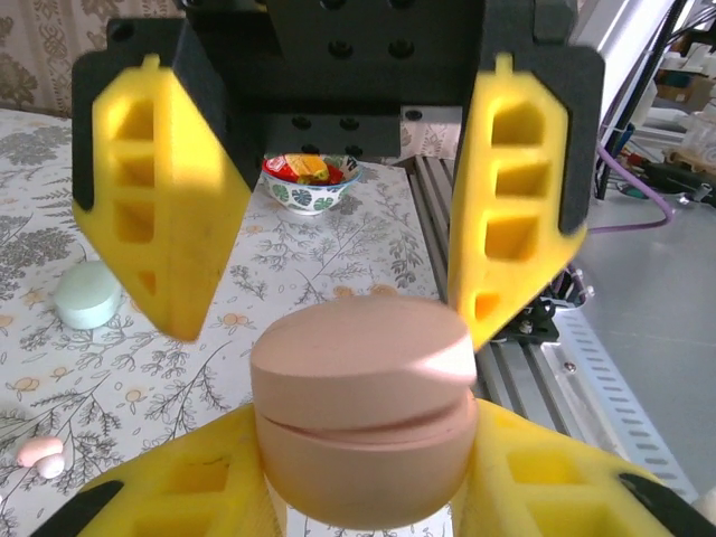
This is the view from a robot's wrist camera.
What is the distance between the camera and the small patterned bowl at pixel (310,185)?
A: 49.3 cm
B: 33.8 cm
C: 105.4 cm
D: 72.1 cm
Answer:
A
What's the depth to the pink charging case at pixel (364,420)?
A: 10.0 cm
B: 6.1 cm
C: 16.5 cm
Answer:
B
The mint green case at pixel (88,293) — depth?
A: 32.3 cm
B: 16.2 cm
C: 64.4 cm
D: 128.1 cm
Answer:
A
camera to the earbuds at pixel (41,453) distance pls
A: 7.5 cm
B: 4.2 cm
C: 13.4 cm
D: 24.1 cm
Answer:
D
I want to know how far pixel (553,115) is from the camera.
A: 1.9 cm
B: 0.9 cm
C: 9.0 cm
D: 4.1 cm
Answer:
C
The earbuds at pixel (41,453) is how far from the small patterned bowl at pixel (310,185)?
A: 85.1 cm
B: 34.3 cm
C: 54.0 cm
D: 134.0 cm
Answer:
B
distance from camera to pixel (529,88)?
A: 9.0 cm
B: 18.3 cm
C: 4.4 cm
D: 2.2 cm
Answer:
A
